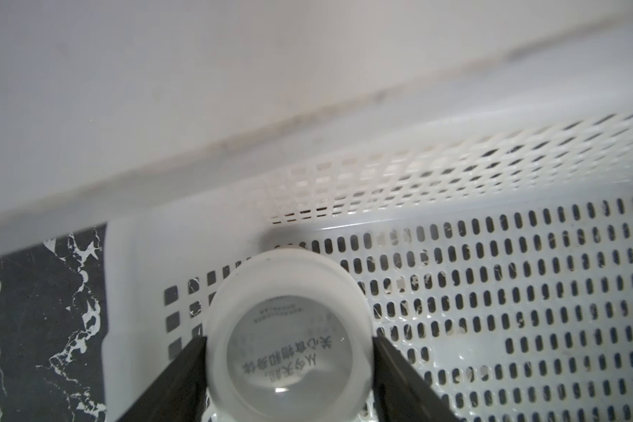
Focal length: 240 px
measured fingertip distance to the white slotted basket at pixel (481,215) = 16cm
